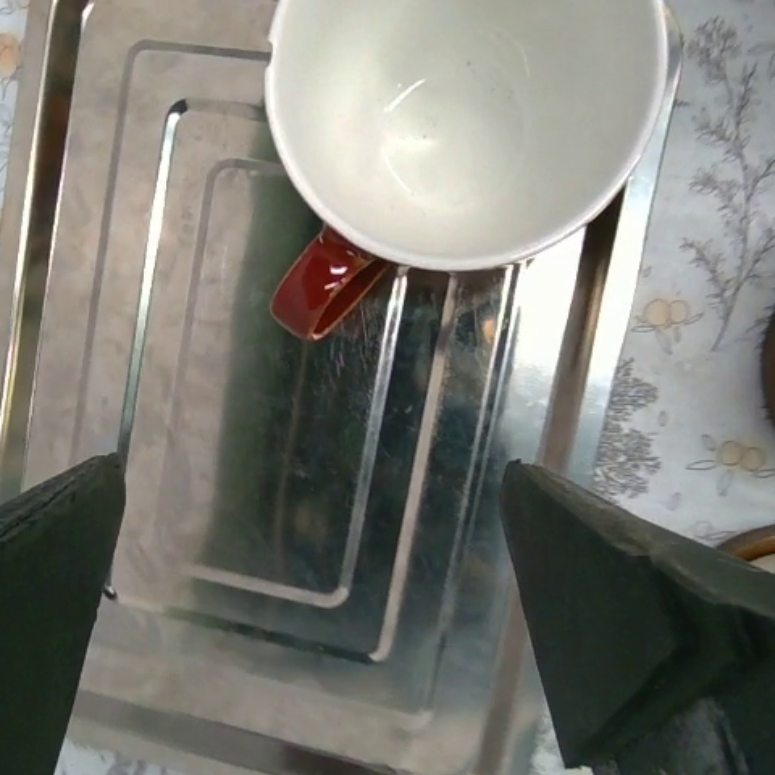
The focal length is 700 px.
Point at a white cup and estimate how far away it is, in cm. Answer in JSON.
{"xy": [462, 112], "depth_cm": 26.6}
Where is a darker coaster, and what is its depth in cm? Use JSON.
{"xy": [762, 541], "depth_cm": 25.9}
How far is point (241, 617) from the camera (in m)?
0.303
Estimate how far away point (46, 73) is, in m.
0.298
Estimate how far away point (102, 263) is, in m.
0.301
